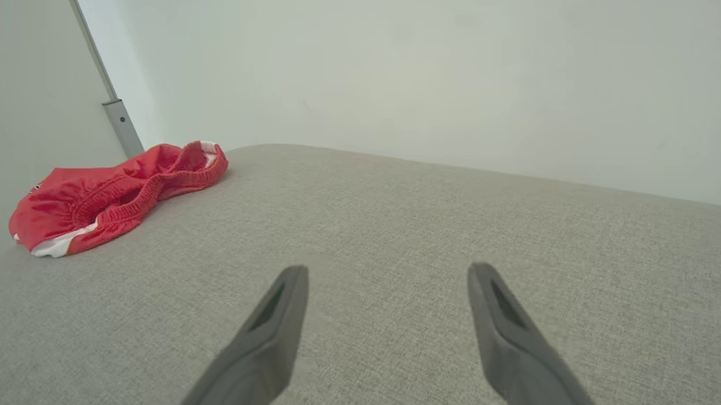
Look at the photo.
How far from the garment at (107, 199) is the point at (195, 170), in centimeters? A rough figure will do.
11
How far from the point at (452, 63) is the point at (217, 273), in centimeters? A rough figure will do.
44
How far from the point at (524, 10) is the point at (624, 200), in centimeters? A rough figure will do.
29
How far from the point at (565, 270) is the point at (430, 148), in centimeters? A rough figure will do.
43
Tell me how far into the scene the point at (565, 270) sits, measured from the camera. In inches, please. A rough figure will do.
10
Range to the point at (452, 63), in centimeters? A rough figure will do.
59
